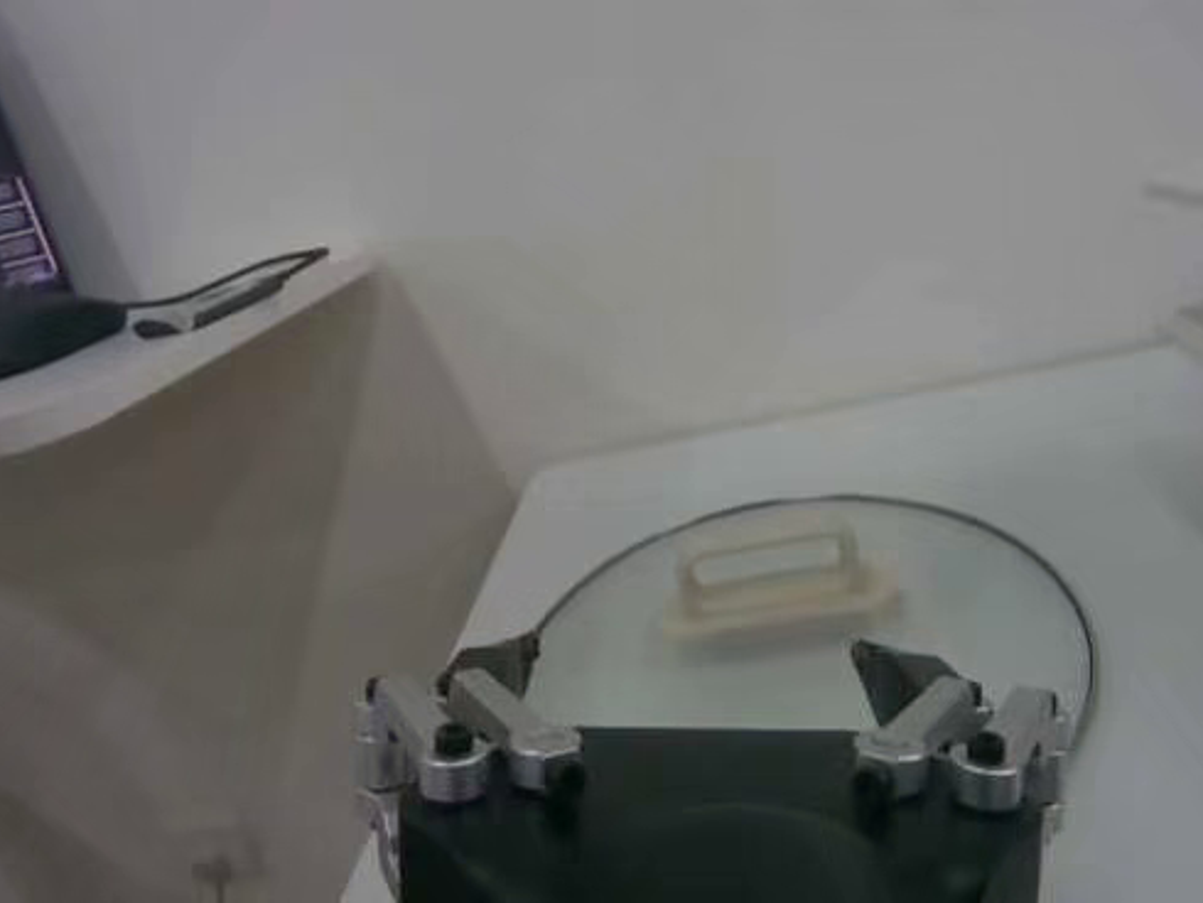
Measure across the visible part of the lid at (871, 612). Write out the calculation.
Real span ≈ 28.0 cm
Edge pixels: (553, 612), (1081, 612)
Apparent span = 1081 - 553 = 528 px
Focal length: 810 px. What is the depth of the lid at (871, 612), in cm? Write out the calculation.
Depth = focal length * real span / apparent span = 810 * 28.0 / 528 = 43.0 cm
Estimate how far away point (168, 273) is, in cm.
64.0
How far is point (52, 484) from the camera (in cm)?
71.6
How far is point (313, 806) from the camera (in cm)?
85.4
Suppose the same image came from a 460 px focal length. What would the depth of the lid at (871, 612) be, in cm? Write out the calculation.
Depth = focal length * real span / apparent span = 460 * 28.0 / 528 = 24.4 cm
